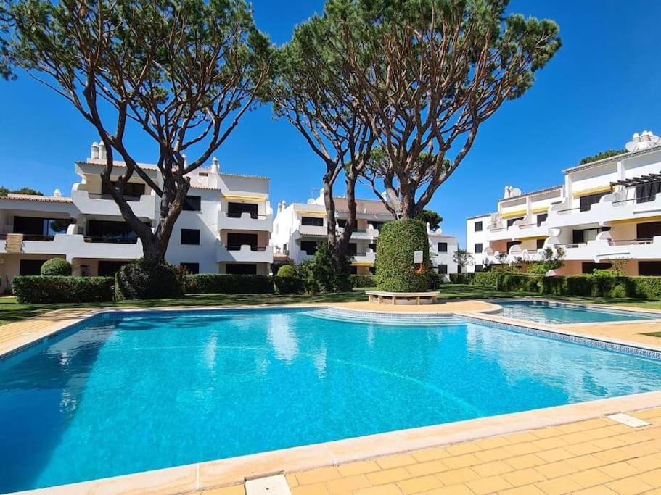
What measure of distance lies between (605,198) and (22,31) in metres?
39.7

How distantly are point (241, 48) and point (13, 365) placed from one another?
19.1 metres

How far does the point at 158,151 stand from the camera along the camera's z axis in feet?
77.8

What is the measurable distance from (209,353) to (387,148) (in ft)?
50.7

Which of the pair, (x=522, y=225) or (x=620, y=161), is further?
(x=522, y=225)

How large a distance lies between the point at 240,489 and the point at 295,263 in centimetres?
3949

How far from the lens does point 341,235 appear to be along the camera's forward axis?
27625 mm

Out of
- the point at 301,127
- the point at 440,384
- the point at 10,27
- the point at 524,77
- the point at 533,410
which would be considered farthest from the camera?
the point at 301,127

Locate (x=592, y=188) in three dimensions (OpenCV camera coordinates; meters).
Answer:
(23.12, -5.19, 33.59)

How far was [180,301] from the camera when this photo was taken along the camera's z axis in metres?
21.0

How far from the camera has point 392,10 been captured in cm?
1741

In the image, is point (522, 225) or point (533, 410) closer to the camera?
point (533, 410)

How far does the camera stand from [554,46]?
66.9 feet

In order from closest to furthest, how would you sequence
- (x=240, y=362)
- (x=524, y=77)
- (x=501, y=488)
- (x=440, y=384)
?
(x=501, y=488) → (x=440, y=384) → (x=240, y=362) → (x=524, y=77)

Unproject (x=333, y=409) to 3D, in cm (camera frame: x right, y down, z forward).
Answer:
(5, 268, 630)

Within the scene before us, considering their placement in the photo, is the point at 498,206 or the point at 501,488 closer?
the point at 501,488

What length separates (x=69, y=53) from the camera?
778 inches

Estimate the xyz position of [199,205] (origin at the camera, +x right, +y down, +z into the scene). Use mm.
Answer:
(-11841, -3815, 34500)

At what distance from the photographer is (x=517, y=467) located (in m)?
3.62

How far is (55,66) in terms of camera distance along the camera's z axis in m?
20.0

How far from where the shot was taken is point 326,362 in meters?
9.37

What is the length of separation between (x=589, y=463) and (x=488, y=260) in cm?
4286

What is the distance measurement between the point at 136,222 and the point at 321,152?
1309cm
